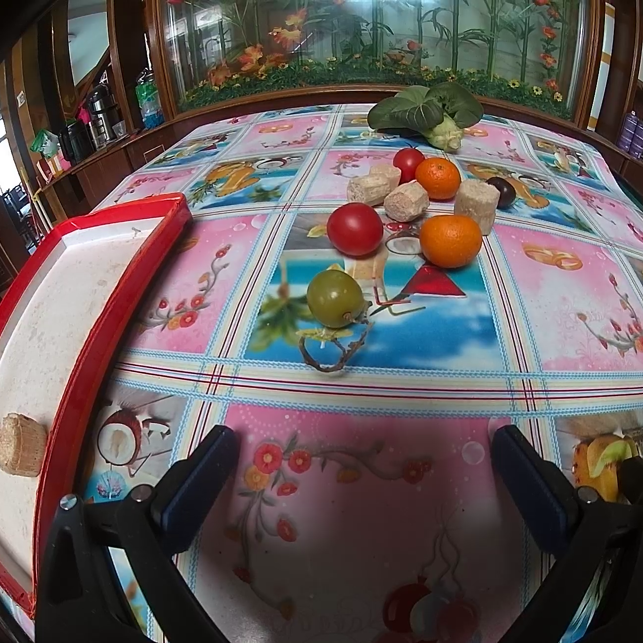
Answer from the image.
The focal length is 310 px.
Q1. Going by the photo, to move the orange @ column 449, row 237 to where the green fruit @ column 337, row 302 is, would you go right or left?
(1) left
(2) right
A1. (1) left

Q2. Is the green fruit @ column 337, row 302 too wide to grasp if the fingers open to 4 cm?
(1) No
(2) Yes
A2. (1) No

